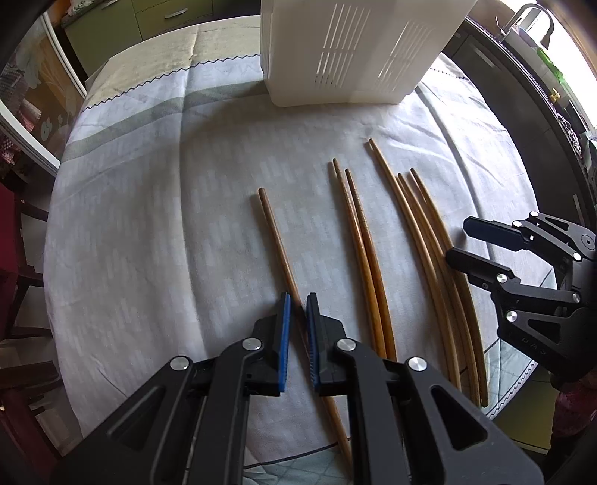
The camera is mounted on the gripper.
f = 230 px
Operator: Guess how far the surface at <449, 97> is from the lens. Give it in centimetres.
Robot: I'd estimate 20.6 centimetres.
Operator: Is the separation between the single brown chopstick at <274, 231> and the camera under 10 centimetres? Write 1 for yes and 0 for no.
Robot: 0
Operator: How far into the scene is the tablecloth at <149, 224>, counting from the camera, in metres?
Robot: Maybe 0.128 metres.
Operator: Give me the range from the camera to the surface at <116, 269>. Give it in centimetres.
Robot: Around 11.8 centimetres.
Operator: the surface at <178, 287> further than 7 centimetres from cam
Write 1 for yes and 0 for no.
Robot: 1
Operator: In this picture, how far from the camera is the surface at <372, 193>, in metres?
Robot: About 0.152 metres.
